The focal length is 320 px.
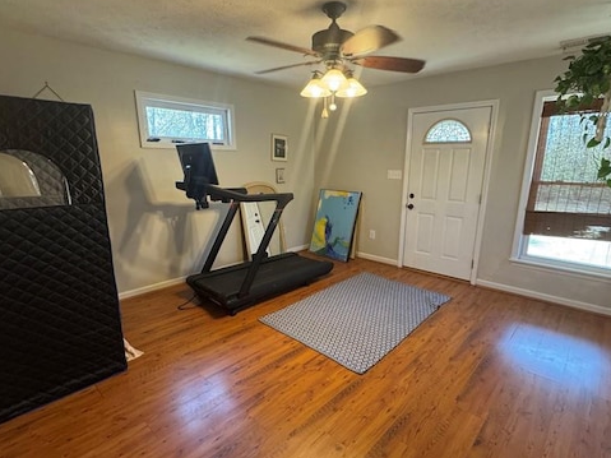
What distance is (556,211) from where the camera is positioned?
119 inches

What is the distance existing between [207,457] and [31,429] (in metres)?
1.00

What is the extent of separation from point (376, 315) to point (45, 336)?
93.5 inches

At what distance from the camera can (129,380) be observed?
6.90ft

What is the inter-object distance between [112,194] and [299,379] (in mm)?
2430

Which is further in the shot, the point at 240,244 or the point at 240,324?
the point at 240,244

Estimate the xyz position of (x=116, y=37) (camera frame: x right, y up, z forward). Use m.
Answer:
(-1.46, 1.49, 2.65)

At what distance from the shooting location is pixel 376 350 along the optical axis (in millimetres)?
2396

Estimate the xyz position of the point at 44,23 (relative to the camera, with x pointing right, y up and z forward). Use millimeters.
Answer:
(-1816, 1426, 2387)

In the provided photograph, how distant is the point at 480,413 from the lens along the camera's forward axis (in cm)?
179

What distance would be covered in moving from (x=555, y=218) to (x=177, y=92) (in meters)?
3.94

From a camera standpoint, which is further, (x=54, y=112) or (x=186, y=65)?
(x=186, y=65)

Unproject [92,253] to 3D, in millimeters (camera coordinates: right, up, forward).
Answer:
(-1255, -149, 1963)

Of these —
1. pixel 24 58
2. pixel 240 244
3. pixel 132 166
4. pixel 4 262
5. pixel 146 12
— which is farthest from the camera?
pixel 240 244

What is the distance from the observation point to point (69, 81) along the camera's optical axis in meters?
2.79

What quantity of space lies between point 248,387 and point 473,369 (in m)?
1.54

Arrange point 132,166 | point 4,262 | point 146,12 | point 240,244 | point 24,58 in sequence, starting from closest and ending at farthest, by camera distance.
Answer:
point 4,262 → point 146,12 → point 24,58 → point 132,166 → point 240,244

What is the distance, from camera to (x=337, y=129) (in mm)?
4644

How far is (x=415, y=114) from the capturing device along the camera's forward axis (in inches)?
152

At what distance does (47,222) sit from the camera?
1.81 metres

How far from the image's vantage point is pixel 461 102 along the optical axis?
11.4ft

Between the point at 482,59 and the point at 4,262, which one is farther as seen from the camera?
the point at 482,59

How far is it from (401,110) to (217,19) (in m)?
2.45
